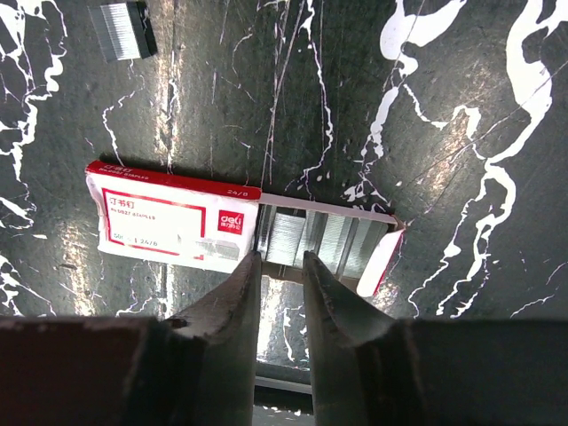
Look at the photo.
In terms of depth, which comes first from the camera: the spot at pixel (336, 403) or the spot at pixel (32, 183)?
The spot at pixel (336, 403) is the nearer one.
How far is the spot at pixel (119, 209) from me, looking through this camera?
Somewhere near 14.1 centimeters.
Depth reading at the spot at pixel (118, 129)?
Estimated at 13.3 centimeters.
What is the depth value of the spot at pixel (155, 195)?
About 13.6 centimeters.
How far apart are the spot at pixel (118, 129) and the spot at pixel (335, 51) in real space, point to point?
Estimated: 8.6 centimeters.
